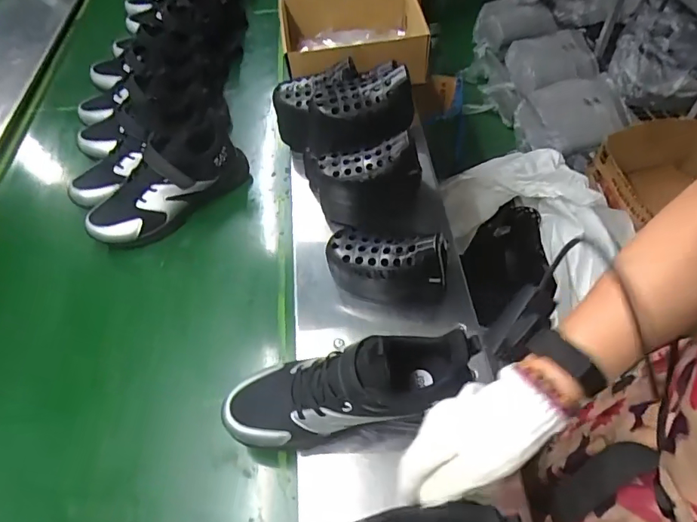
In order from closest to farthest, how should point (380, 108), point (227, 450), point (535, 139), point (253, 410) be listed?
point (253, 410), point (227, 450), point (380, 108), point (535, 139)

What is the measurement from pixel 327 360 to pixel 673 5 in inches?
64.16

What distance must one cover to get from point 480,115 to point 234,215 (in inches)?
51.48

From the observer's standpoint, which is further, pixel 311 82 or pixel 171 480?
pixel 311 82

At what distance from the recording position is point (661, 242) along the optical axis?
13.16 inches

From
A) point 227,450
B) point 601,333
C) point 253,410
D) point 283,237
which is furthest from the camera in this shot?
point 283,237

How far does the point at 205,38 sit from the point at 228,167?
0.369 metres

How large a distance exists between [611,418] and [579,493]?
0.076 meters

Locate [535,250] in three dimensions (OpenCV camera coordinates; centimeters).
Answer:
(44.3, -2.6, 110.9)

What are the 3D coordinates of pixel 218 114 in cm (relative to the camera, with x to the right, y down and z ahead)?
(-21.2, -23.9, 76.5)

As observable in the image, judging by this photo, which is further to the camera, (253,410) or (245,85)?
(245,85)

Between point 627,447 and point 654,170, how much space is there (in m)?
0.997

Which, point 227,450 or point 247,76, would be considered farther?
point 247,76

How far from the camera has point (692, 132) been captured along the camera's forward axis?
1.099 m

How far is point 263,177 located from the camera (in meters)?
0.835

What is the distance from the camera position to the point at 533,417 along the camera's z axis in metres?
0.341

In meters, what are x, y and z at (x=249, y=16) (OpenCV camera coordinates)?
(-0.244, -0.602, 1.153)

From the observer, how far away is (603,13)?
65.13 inches

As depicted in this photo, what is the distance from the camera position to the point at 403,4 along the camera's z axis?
3.154ft

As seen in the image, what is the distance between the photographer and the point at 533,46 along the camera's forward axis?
5.570 feet

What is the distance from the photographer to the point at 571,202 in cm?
98.2

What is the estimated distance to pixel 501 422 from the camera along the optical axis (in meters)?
0.356

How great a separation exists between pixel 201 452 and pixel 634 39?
5.475ft
